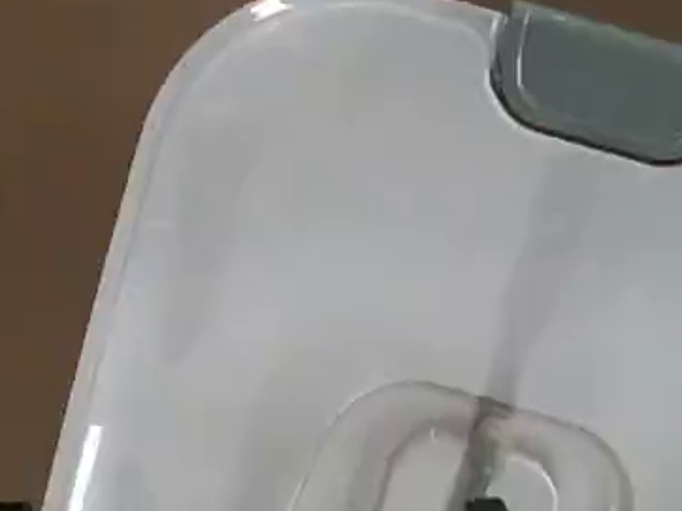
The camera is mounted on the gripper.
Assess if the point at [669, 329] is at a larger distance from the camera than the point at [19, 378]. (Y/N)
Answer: N
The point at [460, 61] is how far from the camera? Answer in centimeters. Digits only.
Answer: 19.6
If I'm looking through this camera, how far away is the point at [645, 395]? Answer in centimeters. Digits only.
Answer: 20.9
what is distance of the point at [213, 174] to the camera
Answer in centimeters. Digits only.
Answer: 20.0
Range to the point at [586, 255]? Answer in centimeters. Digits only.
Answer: 20.3
